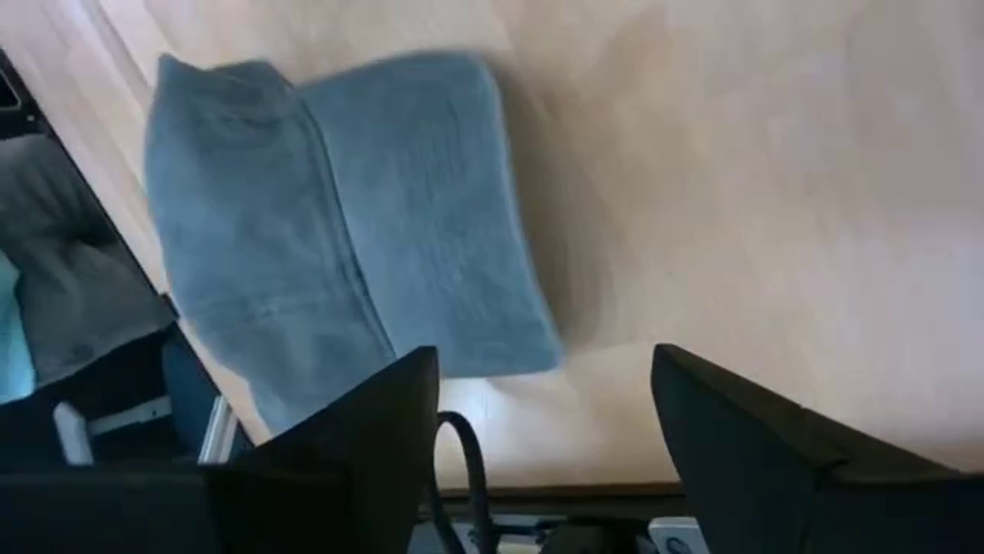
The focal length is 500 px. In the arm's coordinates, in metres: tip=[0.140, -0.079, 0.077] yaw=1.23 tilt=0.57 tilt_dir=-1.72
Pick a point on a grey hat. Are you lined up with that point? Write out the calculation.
Grey hat: at (329, 183)
Where the gripper would land: (653, 245)
Offset right in the image ≈ -0.112 m
Offset up in the image ≈ 0.014 m
Image right, in the arm's axes = (cos(yaw), sin(yaw)) = (cos(1.23), sin(1.23)) = (0.334, 0.942)
Image up, in the arm's axes = (-sin(yaw), cos(yaw)) = (-0.942, 0.334)
Move = offset right * image right + offset up * image up = -0.112 * (0.334, 0.942) + 0.014 * (-0.942, 0.334) = (-0.051, -0.101) m
Goal = tip + move = (0.140, -0.079) + (-0.051, -0.101) = (0.089, -0.180) m
Distance to move = sqrt((-0.051)^2 + (-0.101)^2) = 0.113 m
Lined up (within 0.02 m)? 0.113 >= 0.02, so no
